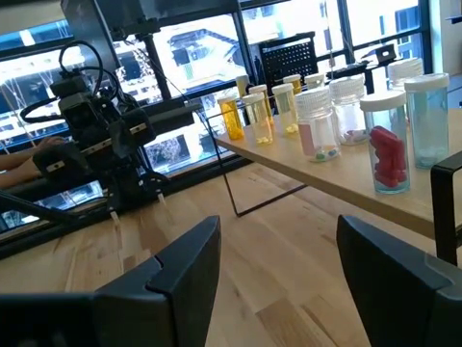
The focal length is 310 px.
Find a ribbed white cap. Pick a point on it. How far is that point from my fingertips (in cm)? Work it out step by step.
Where the fingertips would meet: at (285, 227), depth ~ 10.9 cm
Ribbed white cap: at (313, 101), depth ~ 27.1 cm
Forward = object depth - fingertip depth = 27.1 - 10.9 = 16.2 cm
Right of the fingertips ~ 4.0 cm
Down from the fingertips ~ -8.1 cm
Straight-line distance = sqrt(forward**2 + right**2 + down**2) = sqrt(16.2**2 + 4.0**2 + (-8.1)**2) = 18.5 cm
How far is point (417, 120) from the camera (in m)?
0.21
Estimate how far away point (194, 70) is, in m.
3.68
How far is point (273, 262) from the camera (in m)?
0.40
